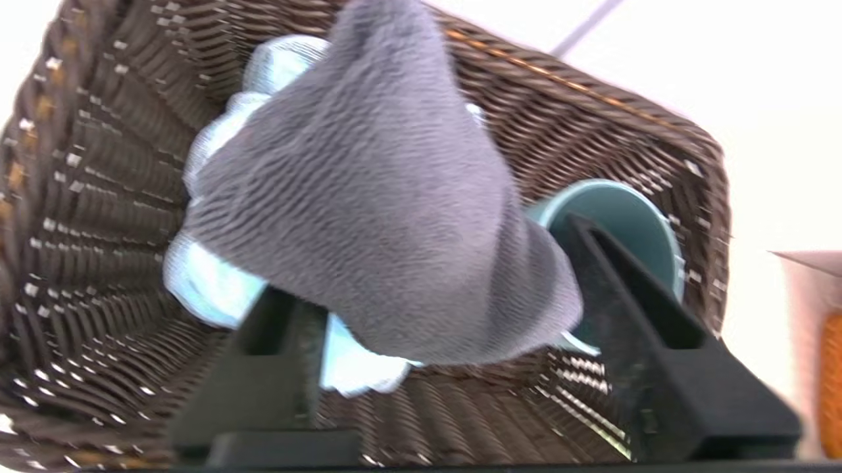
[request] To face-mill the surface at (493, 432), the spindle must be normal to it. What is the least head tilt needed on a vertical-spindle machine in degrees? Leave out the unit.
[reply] 70
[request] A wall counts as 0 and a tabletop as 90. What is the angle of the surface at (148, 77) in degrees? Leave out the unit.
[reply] 10
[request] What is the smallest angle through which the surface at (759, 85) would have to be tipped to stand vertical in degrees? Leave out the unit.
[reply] 90
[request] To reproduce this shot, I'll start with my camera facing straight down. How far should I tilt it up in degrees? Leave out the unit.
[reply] 20
